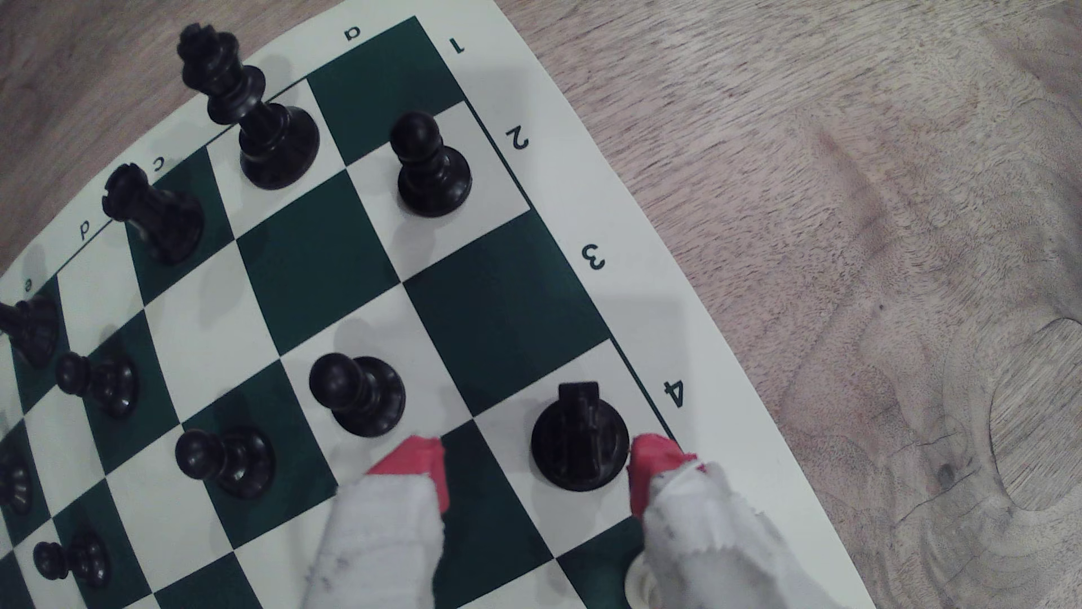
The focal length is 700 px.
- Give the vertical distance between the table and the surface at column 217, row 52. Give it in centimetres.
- 5.4 cm.
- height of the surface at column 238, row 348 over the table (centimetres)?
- 0.0 cm.
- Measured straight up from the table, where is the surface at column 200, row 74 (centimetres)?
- 5.3 cm.
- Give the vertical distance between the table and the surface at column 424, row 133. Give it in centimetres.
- 2.9 cm.
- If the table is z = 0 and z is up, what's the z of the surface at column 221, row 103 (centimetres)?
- 4.0 cm.
